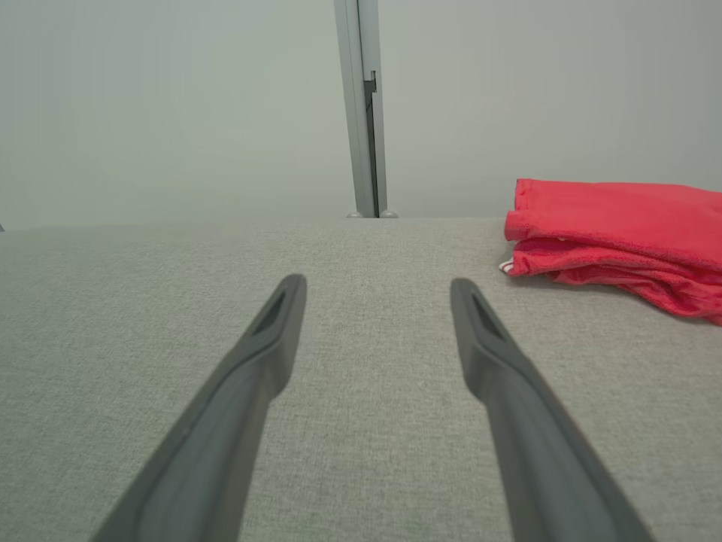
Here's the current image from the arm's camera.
1. Where along the depth axis is the surface at (256, 369), counting from the camera (centimetres)? Tell me briefly.
Looks like 7.7 centimeters.
2. which one closer to camera, the surface at (104, 89) or the surface at (708, 512)? Tell me briefly.
The surface at (708, 512) is nearer.
3. Find the depth of the surface at (406, 343). Report lengths in centimetres. Tell me briefly.
Approximately 24.9 centimeters.
4. How far does the camera sit from the surface at (687, 148) (centimetres)? Tell me briefly.
58.6 centimeters or so.
5. Checking: how far is the surface at (381, 520) from my camera right now (centimetres)? Tell me briefly.
Roughly 16.4 centimeters.
6. I'd like the distance from the camera to the surface at (356, 449). Report lengths in centimetres. Tell me briefly.
About 19.2 centimeters.
